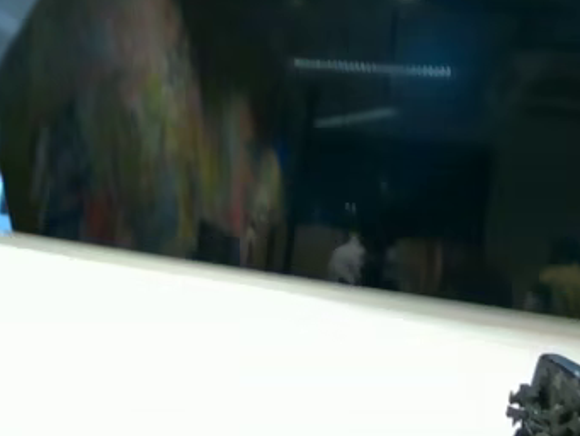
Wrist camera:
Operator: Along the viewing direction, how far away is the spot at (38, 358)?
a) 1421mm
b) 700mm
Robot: b
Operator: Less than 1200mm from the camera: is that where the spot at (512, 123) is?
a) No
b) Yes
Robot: b
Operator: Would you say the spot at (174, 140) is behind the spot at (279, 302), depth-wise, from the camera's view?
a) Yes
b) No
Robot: a
